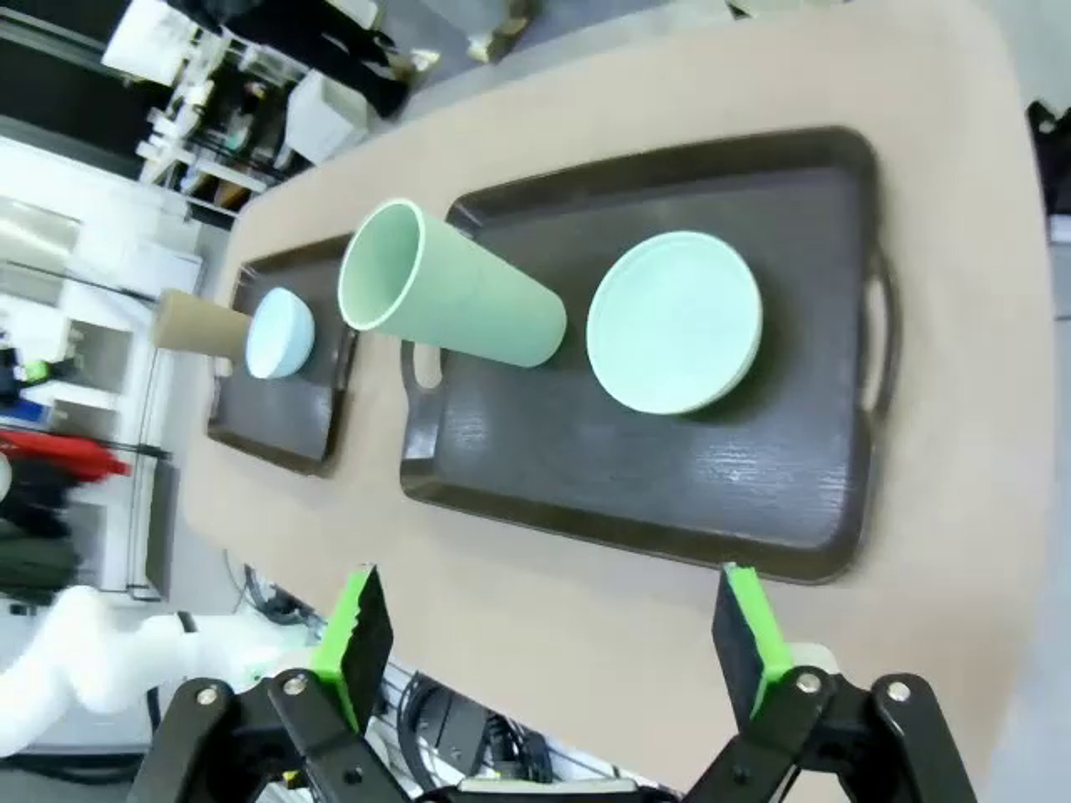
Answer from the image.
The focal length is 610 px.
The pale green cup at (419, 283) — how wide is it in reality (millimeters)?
74
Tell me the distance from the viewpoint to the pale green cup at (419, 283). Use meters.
0.349
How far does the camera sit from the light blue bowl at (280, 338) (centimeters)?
68.0
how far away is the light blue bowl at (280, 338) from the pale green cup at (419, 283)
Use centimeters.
40.7
